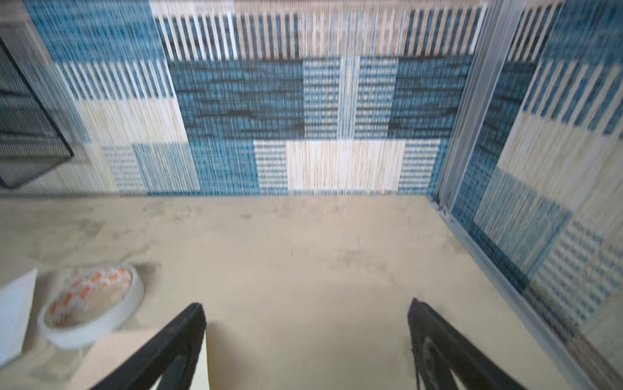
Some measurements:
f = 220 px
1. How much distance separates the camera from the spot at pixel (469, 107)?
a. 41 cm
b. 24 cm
a. 41 cm
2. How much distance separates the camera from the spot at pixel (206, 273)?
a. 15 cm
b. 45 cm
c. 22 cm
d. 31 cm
d. 31 cm
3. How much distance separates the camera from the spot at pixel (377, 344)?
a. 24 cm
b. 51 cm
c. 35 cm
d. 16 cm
a. 24 cm
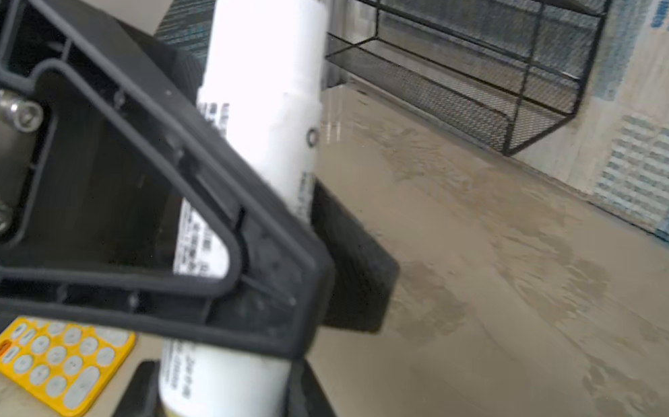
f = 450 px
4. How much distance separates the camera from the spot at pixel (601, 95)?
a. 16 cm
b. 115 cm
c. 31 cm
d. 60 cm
d. 60 cm
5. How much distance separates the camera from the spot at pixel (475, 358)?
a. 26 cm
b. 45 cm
b. 45 cm
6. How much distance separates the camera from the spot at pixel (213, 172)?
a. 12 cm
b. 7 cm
b. 7 cm
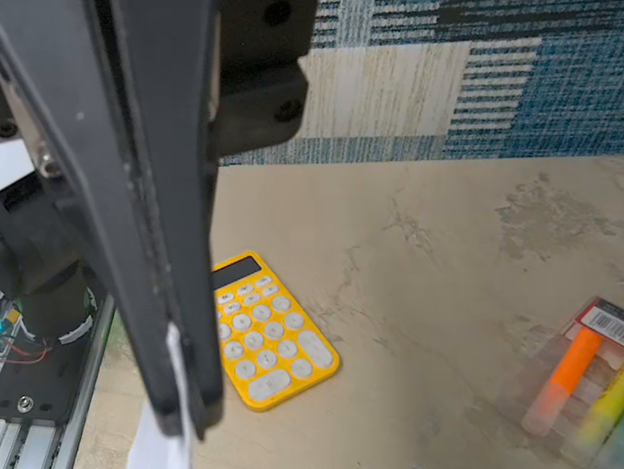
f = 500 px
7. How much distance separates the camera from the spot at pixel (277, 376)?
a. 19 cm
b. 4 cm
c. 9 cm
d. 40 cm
d. 40 cm
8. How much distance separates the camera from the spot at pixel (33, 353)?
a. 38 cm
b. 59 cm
a. 38 cm
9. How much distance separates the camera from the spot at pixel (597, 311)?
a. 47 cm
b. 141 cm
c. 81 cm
a. 47 cm
